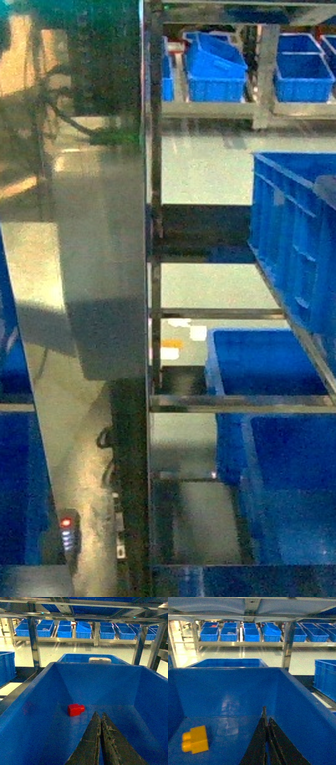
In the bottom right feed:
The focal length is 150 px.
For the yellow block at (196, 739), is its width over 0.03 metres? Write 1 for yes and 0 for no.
1
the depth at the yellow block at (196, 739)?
It's 0.352 metres away.
